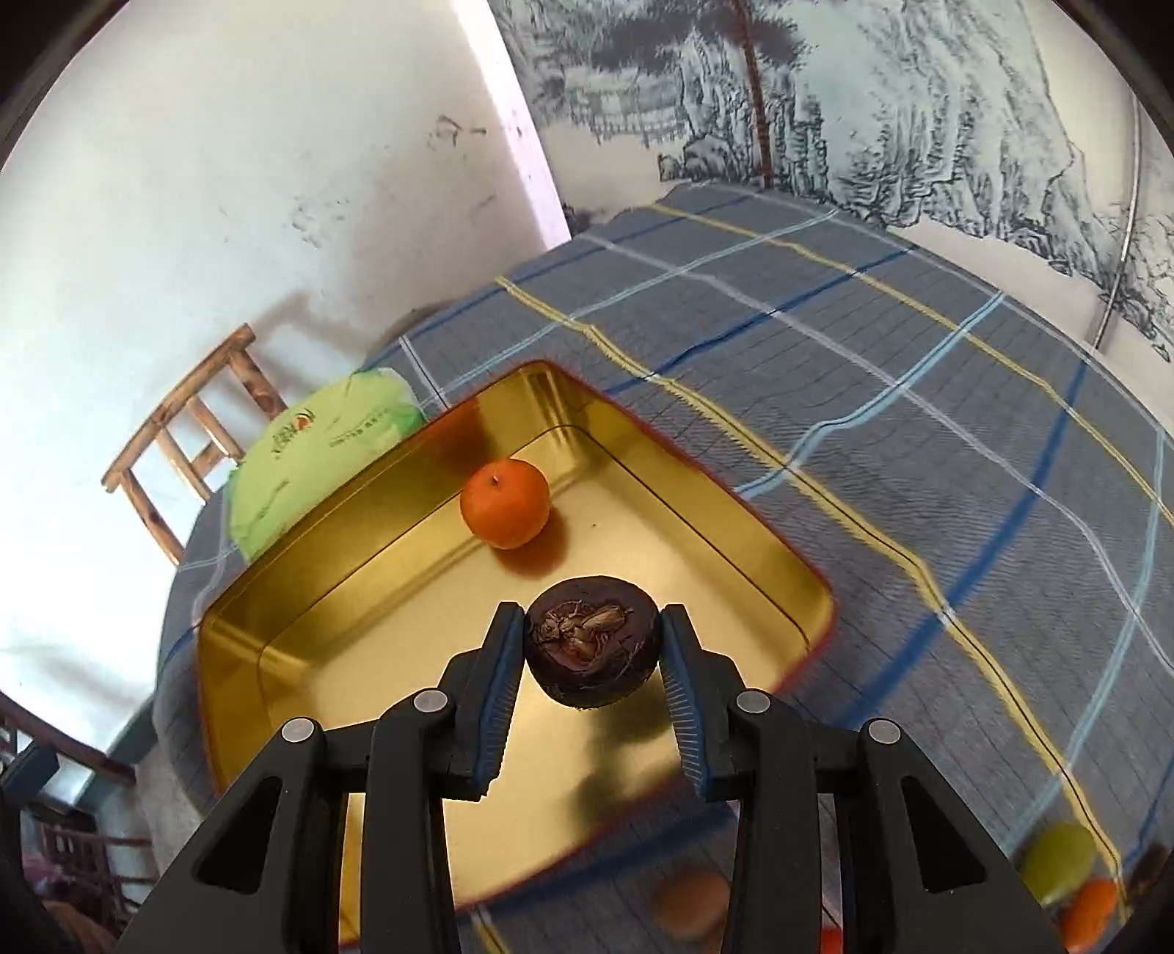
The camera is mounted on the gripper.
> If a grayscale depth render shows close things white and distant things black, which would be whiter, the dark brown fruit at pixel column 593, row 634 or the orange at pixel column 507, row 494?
The dark brown fruit.
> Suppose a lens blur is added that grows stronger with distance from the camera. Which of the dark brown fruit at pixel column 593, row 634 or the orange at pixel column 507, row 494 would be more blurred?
The orange.
